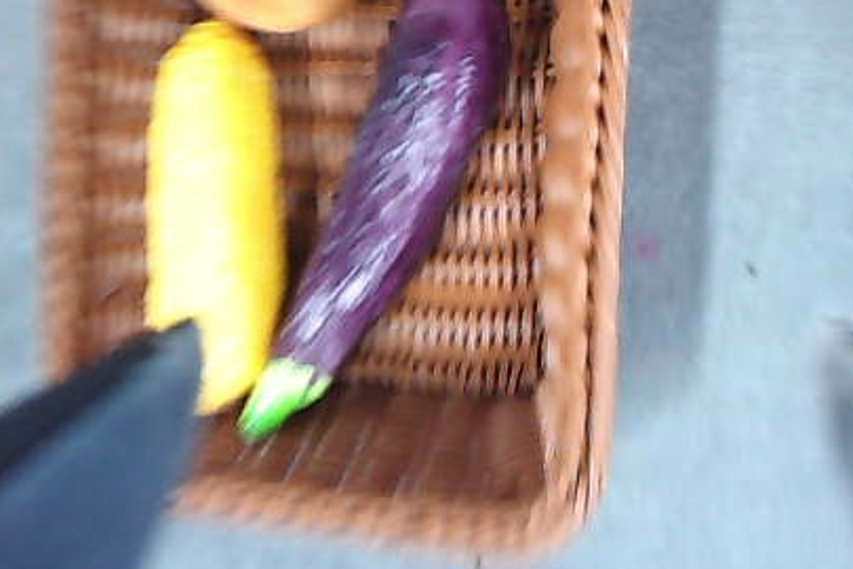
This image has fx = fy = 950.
> How far forward until the jaws are level with the basket at <580, 182>? Answer in centimetres.
About 13.6 cm.
> Which direction and how far sideways to align the fingertips with the basket at <580, 182>? Answer in centimetres.
Should be 1.5 cm right.
